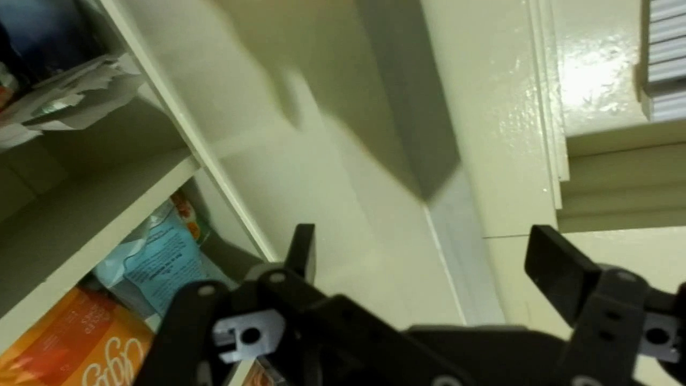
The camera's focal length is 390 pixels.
Along the viewing direction, how far away is point column 64, row 32?
(A) 28.9 cm (B) 40.9 cm (C) 57.7 cm
Answer: B
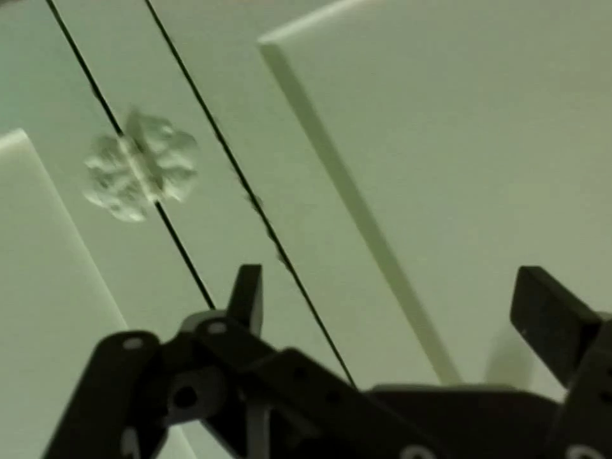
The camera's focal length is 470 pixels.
Along the viewing direction, how far away is point column 431, row 142?
(A) 55.9 cm (B) 30.3 cm
Answer: B
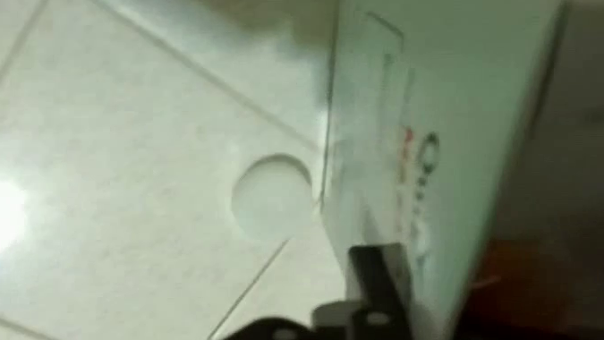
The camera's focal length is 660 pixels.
Along the viewing direction, how far away is point column 517, row 290?
(A) 3.9 cm (B) 12.1 cm (C) 2.2 cm (D) 6.9 cm
Answer: B
